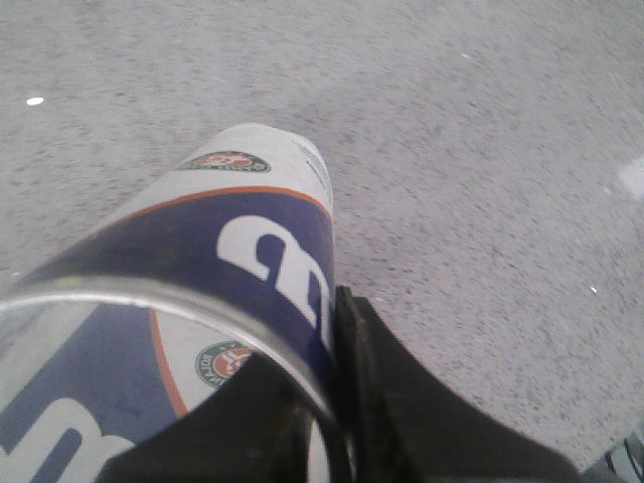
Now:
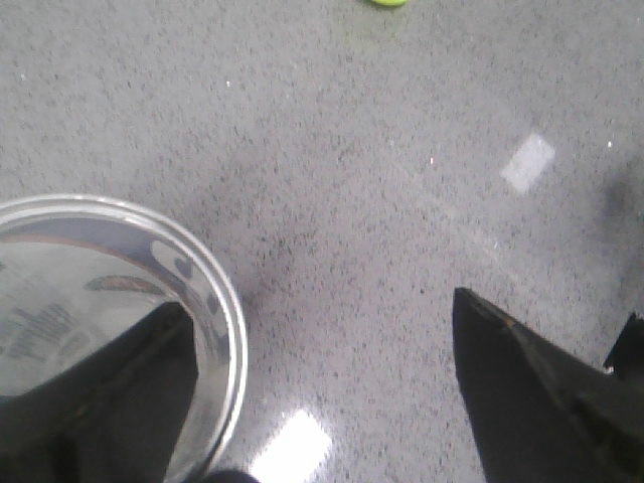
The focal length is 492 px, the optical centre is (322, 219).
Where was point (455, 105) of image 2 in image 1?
out of view
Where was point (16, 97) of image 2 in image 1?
out of view
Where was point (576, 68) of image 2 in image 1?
out of view
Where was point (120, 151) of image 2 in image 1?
out of view
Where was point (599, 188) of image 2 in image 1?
out of view
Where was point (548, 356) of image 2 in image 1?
on the gripper
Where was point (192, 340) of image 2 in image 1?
on the gripper
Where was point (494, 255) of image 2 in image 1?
out of view
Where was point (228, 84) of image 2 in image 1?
out of view
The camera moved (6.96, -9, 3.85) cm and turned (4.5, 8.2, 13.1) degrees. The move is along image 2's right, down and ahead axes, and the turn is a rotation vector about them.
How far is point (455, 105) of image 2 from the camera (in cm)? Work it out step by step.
In image 1: out of view, so can't triangulate
Depth by eye ≈ 41.2 cm
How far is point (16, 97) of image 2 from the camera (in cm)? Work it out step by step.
In image 1: out of view, so can't triangulate
Depth by eye ≈ 32.5 cm
